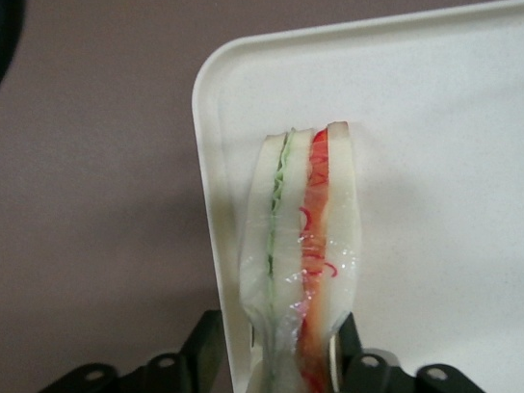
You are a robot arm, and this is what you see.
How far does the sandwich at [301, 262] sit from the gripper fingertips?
The sandwich at [301, 262] is 3.7cm away.
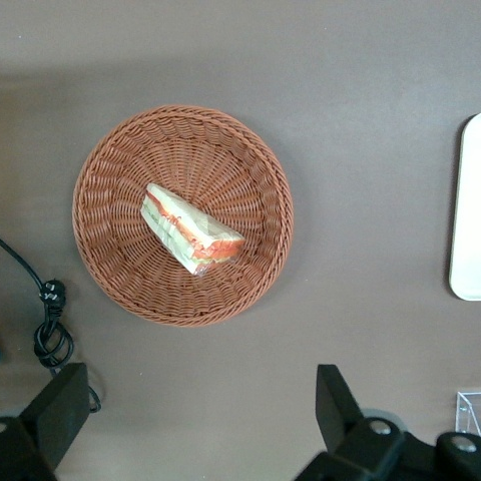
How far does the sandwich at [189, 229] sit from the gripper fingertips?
The sandwich at [189, 229] is 30.7cm away.
